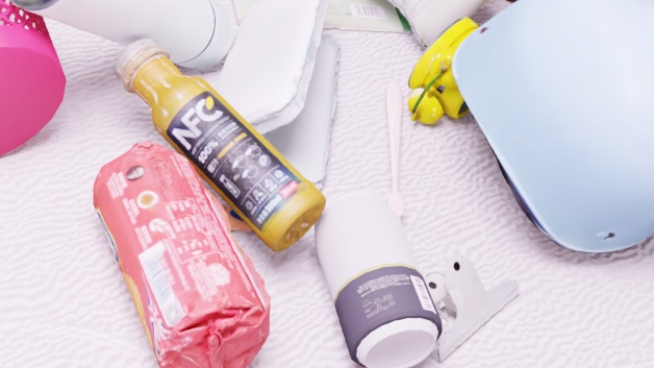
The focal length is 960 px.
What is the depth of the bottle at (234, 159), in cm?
69.0
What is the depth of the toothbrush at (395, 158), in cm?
80.8
